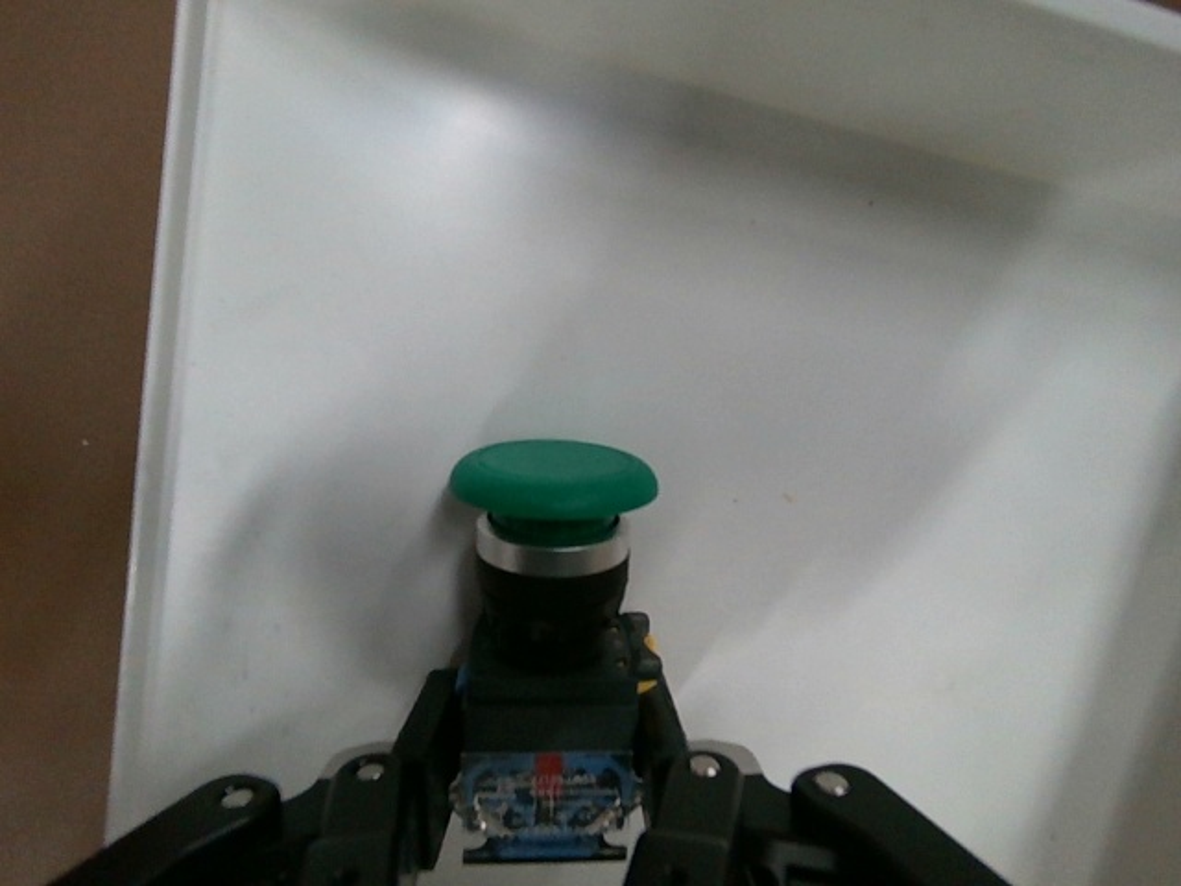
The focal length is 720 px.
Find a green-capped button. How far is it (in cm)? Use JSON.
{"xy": [547, 490], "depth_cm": 12.4}
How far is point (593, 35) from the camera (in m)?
0.131
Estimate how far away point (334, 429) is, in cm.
14.5
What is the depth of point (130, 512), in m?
0.149
